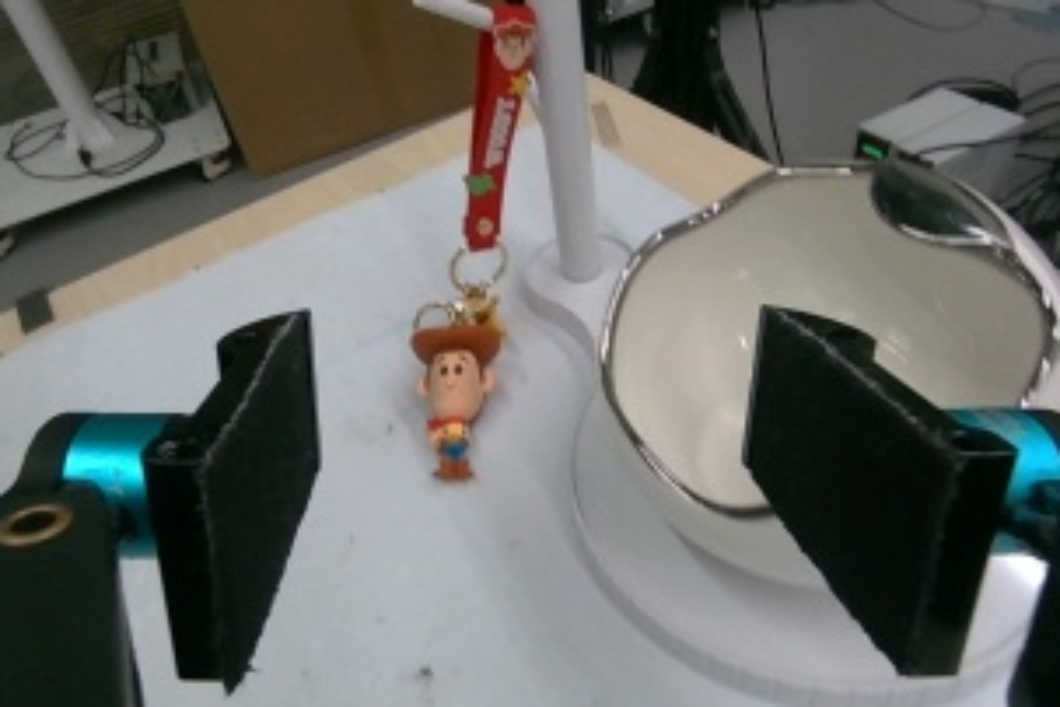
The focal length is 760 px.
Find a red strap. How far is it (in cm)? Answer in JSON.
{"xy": [509, 43], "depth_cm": 29.3}
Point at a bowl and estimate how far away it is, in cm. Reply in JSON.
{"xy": [890, 253], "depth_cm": 24.4}
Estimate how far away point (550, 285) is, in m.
0.380
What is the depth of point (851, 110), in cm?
167.8
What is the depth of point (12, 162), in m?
2.088
